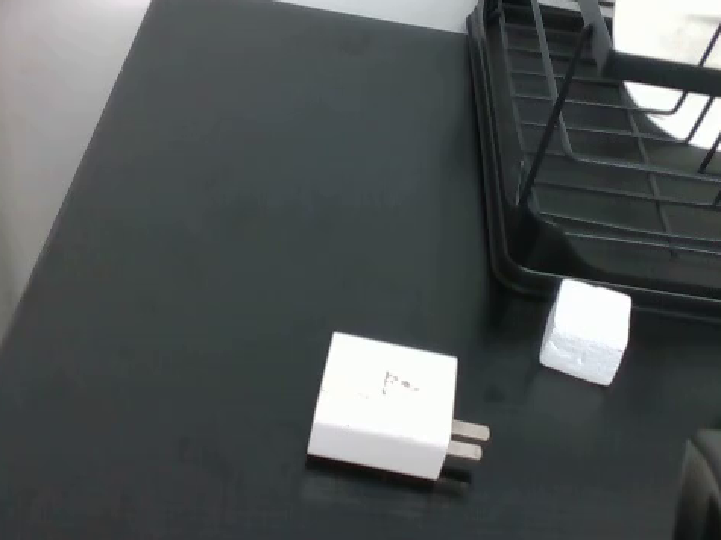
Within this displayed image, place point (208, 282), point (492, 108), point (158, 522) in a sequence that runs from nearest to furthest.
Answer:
point (158, 522)
point (208, 282)
point (492, 108)

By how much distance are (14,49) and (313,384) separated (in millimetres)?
498

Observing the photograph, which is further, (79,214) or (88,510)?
(79,214)

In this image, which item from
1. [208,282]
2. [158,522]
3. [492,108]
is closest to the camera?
[158,522]

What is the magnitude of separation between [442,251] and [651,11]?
0.581 feet

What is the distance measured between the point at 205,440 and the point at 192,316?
7.1 centimetres

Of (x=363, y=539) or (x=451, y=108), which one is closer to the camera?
(x=363, y=539)

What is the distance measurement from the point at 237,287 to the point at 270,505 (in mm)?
123

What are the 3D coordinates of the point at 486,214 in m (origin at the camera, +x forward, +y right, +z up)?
(0.516, 0.071, 0.031)

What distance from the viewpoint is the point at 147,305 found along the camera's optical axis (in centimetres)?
42.5

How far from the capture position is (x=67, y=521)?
339 mm

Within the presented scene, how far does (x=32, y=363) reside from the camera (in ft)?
1.284

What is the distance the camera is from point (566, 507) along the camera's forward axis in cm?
37.2

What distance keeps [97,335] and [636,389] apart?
246 mm

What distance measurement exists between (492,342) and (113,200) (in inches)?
8.15

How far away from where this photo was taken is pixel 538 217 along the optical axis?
462 millimetres

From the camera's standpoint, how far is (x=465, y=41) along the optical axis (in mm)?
672

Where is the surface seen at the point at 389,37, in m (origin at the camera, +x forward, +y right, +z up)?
(0.661, 0.021, 0.168)

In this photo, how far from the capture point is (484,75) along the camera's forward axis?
0.609 meters

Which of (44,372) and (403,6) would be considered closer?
(44,372)

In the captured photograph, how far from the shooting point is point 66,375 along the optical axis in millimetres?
389

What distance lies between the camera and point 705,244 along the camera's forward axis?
1.611 ft

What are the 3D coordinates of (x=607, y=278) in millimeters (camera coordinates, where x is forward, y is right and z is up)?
(463, 126, -4)
